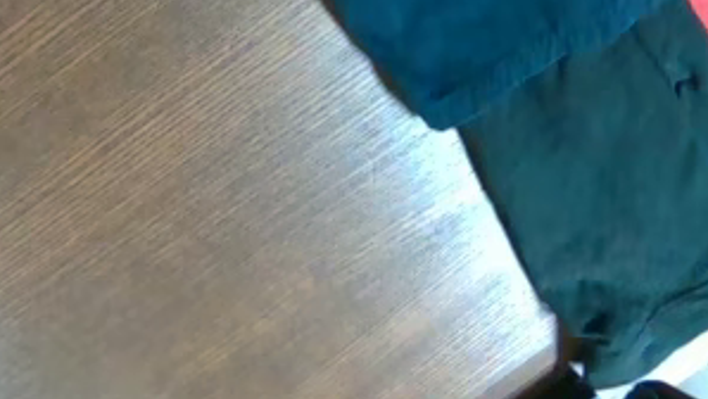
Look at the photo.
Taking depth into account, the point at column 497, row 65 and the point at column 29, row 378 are 22.8 cm apart.
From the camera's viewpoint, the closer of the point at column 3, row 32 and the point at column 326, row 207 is the point at column 3, row 32.
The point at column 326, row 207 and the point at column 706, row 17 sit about 17.1 cm from each other.
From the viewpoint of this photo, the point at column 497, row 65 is 30.4 cm away.
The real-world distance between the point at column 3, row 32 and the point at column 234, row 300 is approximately 14.5 cm.
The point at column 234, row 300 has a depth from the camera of 32.8 cm.
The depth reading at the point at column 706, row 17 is 32.5 cm.
